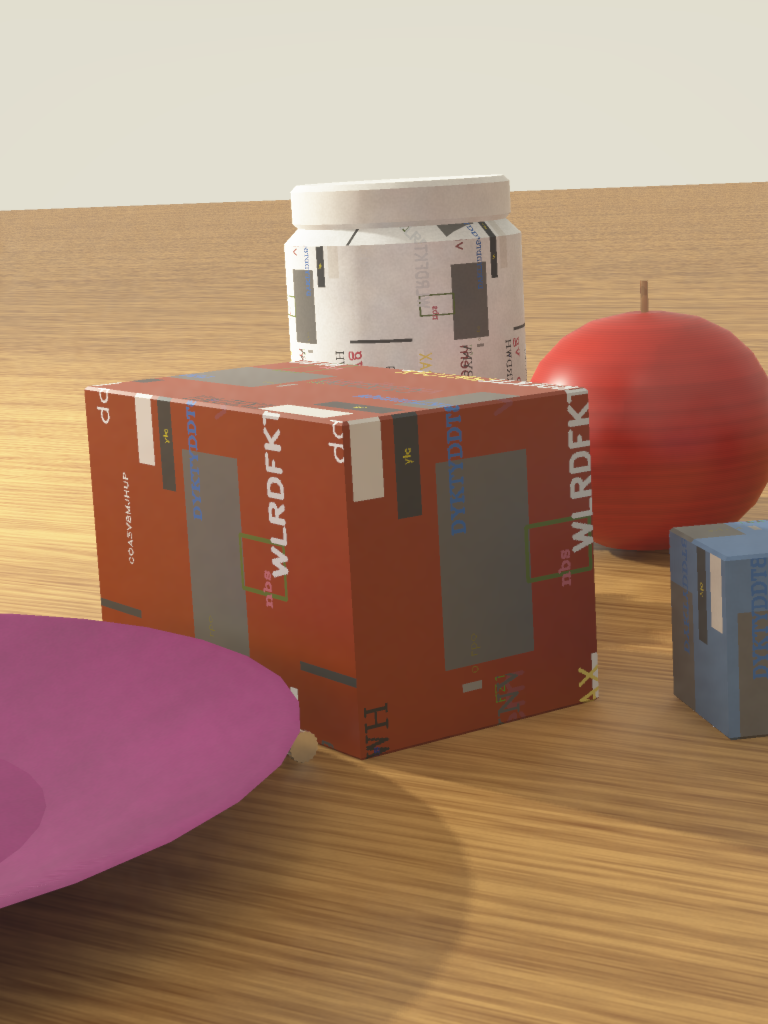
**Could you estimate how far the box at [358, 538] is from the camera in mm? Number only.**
445

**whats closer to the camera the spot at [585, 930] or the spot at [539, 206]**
spot at [585, 930]

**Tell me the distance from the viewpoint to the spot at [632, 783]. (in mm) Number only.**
427

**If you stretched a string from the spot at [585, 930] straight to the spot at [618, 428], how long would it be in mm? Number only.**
295

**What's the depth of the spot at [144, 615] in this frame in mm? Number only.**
528

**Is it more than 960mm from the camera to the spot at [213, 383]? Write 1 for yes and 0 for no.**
0

